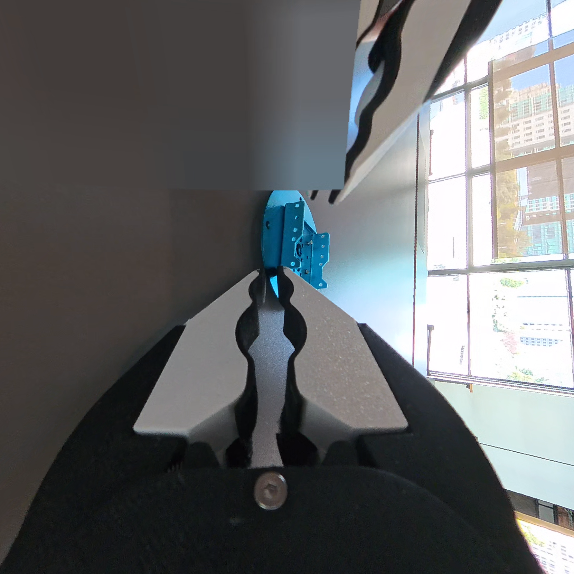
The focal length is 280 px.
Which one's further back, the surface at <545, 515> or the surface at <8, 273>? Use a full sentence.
Between the surface at <8, 273> and the surface at <545, 515>, the one that lies farther from the camera is the surface at <545, 515>.

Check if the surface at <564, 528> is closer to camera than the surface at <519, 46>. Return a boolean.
true

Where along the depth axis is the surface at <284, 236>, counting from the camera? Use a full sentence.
The surface at <284, 236> sits 0.16 meters from the camera.

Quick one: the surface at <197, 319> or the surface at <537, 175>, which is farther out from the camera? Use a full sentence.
Comparing the surface at <537, 175> with the surface at <197, 319>, the object at greater depth is the surface at <537, 175>.

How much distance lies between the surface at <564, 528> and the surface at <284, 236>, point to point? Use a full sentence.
The segment joining the surface at <564, 528> and the surface at <284, 236> has a length of 3.82 meters.

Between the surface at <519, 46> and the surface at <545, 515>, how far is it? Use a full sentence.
The vector from the surface at <545, 515> to the surface at <519, 46> has a length of 5.12 meters.

